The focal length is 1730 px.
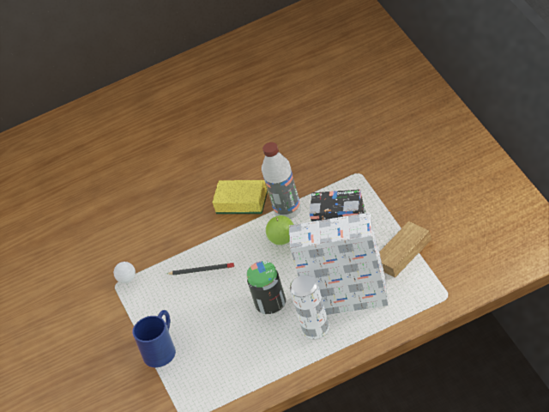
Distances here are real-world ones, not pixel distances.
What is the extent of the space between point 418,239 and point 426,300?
0.140 m

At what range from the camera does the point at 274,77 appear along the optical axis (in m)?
3.887

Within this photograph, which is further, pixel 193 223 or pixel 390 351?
pixel 193 223

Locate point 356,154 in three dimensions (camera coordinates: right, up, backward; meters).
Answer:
(0.173, 0.108, -3.658)

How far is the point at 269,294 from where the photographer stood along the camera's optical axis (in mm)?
3345

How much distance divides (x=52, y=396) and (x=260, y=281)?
463 mm

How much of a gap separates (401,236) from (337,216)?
6.45 inches

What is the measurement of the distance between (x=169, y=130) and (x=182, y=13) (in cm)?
29.5

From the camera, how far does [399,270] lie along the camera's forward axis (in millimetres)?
3391

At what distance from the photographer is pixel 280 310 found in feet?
11.132

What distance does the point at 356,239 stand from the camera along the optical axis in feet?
10.532

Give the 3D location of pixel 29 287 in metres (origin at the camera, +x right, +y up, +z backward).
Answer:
(-0.507, -0.170, -3.579)

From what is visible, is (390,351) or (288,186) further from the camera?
(288,186)

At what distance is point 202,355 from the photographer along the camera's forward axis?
10.994ft

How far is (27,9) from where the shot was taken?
12.382 ft

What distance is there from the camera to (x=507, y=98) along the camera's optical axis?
3.407 meters

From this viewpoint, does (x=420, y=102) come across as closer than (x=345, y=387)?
Yes
